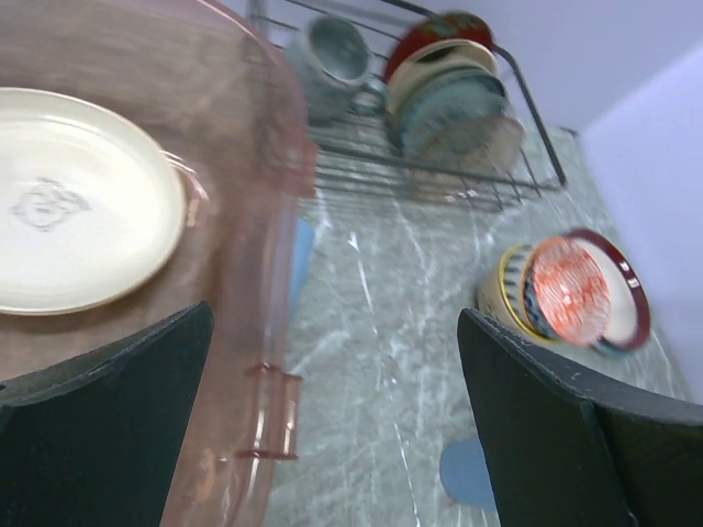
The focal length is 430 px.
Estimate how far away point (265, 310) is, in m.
0.248
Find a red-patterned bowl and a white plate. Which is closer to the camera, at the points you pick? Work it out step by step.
Red-patterned bowl: pixel (457, 24), depth ≈ 52.6 cm
White plate: pixel (93, 198), depth ≈ 36.2 cm
Depths: 36.2 < 52.6
Closer to the camera: white plate
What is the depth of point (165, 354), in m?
0.115
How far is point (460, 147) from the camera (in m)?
0.543
